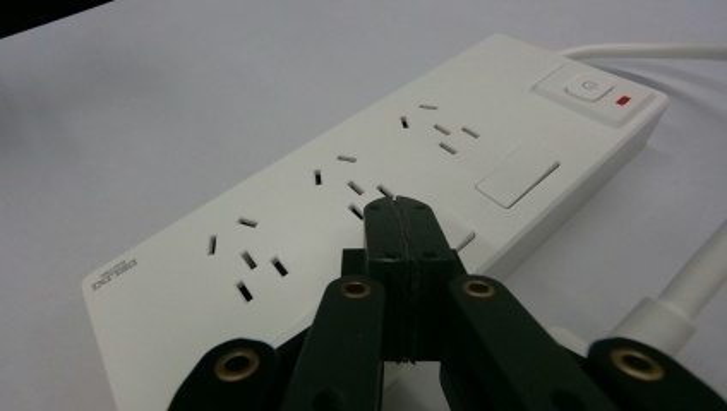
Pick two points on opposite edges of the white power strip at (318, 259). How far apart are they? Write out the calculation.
Physical size: about 20.7 cm
Edges: (110, 381), (627, 80)
Apparent size = sqrt((627 - 110)^2 + (381 - 80)^2) = 598 px
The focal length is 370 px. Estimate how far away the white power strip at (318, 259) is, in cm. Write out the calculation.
Distance = focal length * physical size / apparent size = 370 * 20.7 / 598 = 12.8 cm
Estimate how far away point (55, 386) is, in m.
0.125
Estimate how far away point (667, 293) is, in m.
0.081
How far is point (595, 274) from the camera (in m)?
0.128
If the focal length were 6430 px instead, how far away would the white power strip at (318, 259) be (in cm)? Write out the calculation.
Distance = focal length * physical size / apparent size = 6430 * 20.7 / 598 = 222.6 cm
